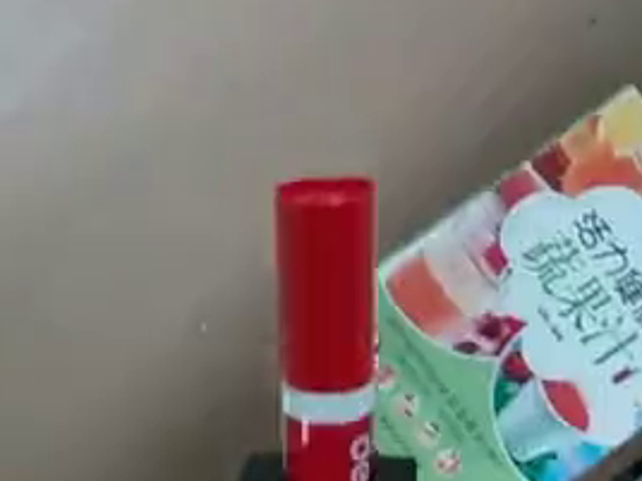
Query: What's the depth to the surface at x=547, y=137? Measure in inches.
Result: approximately 20.5 in
Query: At what distance from the camera does the surface at x=597, y=393 appear? Measure in inches.
Result: approximately 21.1 in
Query: Could you estimate how far the surface at x=485, y=116 is from the camera? Measure in inches.
Result: approximately 20.4 in
Query: What is the distance between the camera and the surface at x=547, y=250? Measure in inches.
Result: approximately 20.5 in
